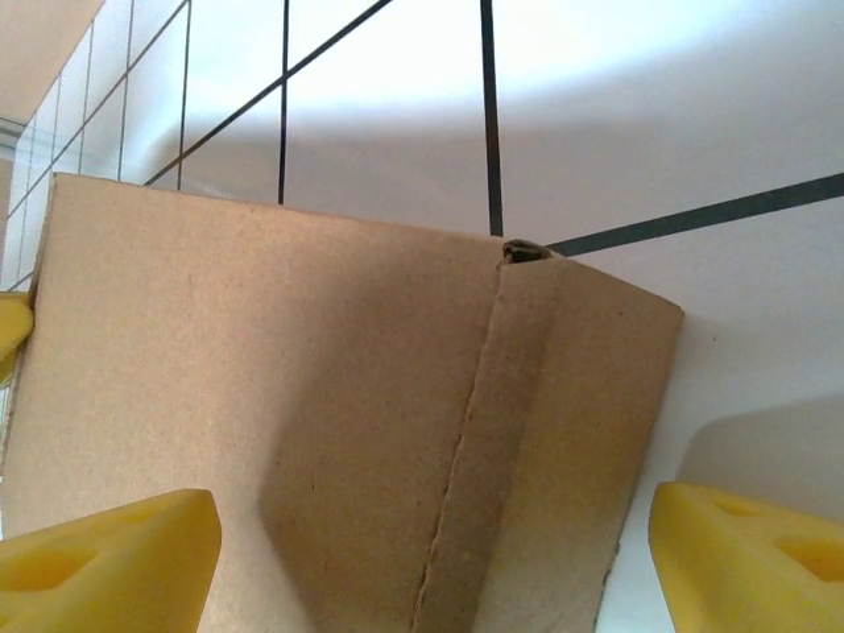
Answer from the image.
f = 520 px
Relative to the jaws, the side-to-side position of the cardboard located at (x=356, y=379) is 1.3 cm to the left.
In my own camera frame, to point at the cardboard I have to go up.
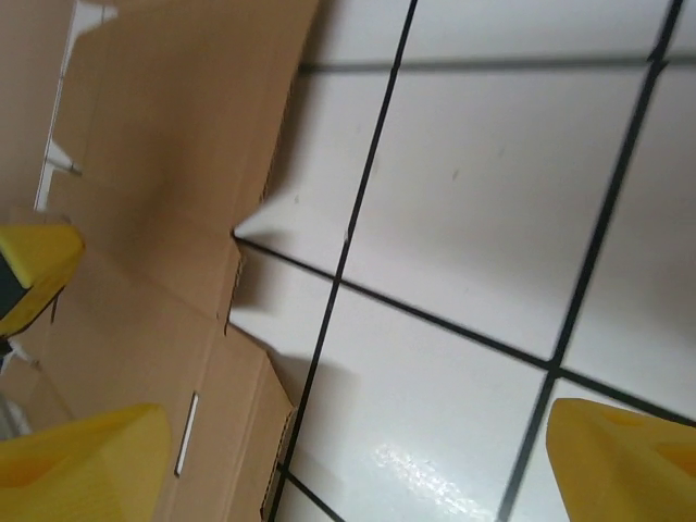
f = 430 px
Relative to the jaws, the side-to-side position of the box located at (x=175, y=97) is 13.1 cm to the left.
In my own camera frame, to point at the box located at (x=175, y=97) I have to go up.
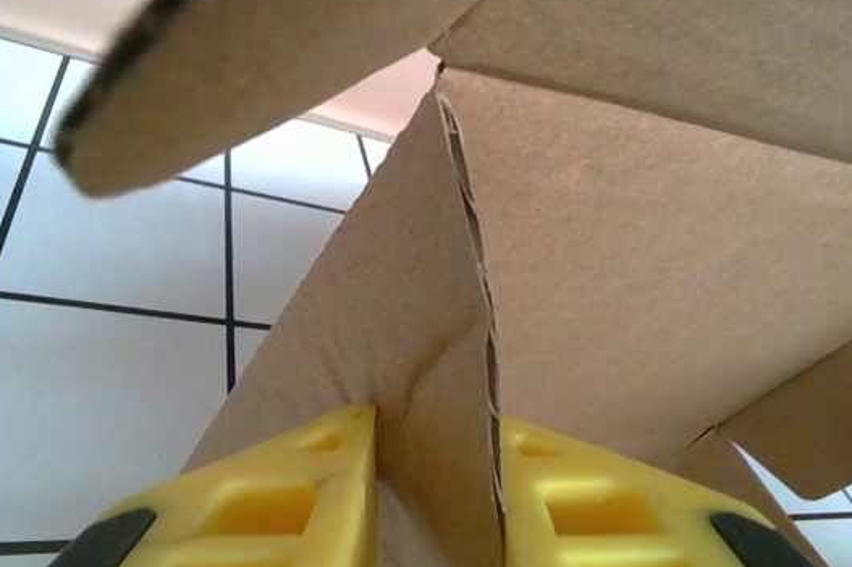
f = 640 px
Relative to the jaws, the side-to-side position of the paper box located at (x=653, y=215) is 4.9 cm to the right.
